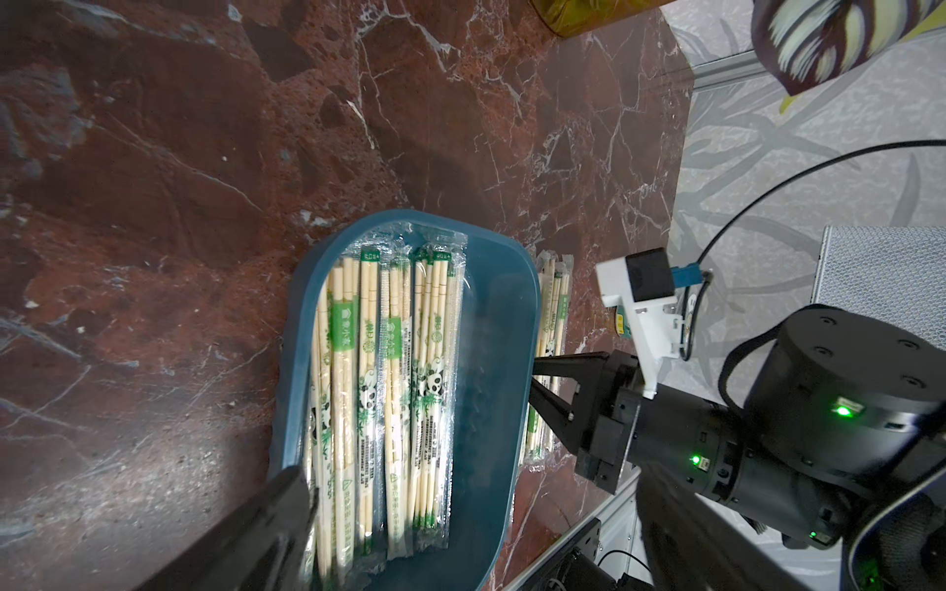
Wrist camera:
Along the tool axis, the wrapped chopsticks at (368, 357) sits beyond the tool tip by 10.6 centimeters.
Measured against the claw, the wrapped chopsticks at (368, 357) lies left.
